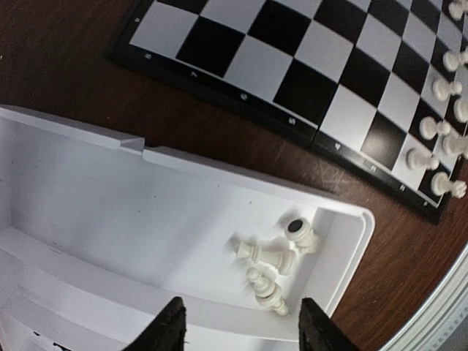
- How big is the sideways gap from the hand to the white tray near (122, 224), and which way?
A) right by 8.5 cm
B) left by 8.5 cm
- B)
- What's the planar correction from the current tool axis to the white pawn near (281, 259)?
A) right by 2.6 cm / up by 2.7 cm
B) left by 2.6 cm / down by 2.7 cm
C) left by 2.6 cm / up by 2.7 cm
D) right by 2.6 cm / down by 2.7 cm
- D)
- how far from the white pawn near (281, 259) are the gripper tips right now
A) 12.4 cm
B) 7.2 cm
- B)
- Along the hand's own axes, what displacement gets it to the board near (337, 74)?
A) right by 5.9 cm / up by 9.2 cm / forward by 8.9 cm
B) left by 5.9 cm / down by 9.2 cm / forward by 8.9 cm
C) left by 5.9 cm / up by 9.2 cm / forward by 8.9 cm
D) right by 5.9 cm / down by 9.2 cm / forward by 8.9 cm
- A)
